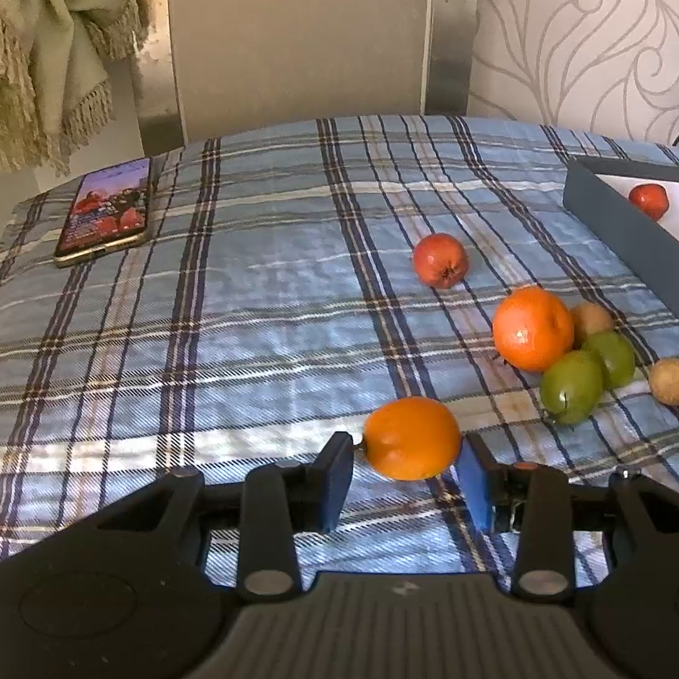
Pretend the robot grabs the orange located at column 531, row 325 and brings it to the phone located at column 108, row 215. Does the gripper carry it left or right in the frame?
Options: right | left
left

If the orange located at column 531, row 325 is the reference, is the phone located at column 108, row 215 closer to the camera or farther away?
Options: farther | closer
farther

Relative to the phone located at column 108, row 215, tell me if the red fruit located at column 441, row 265 is right or left in the image.
Options: left | right
right

In this gripper camera view, is the red fruit located at column 441, row 265 narrow enough to fit between fingers that open to 1.2 cm?
Options: No | Yes
No

Does the phone located at column 108, row 215 need to move down or up in the image so that it reaches the orange located at column 531, row 325?
Options: down | up
down

